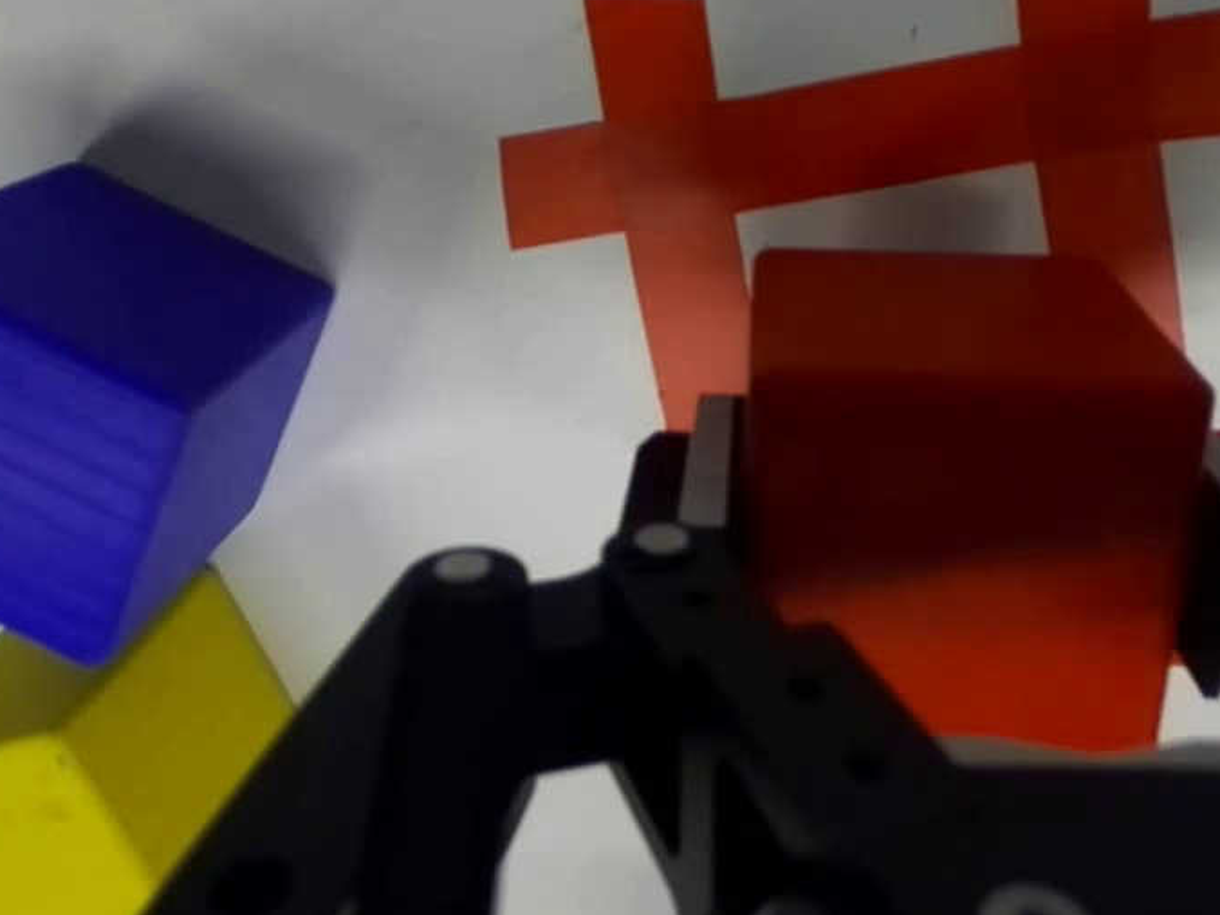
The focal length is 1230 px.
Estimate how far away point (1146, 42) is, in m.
0.179
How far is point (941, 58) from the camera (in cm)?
18.4
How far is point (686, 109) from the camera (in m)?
0.192
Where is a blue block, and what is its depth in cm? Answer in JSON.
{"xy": [73, 338], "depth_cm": 16.7}
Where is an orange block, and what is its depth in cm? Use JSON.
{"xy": [979, 405], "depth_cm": 13.6}
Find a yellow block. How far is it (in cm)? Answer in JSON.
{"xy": [26, 802], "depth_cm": 19.3}
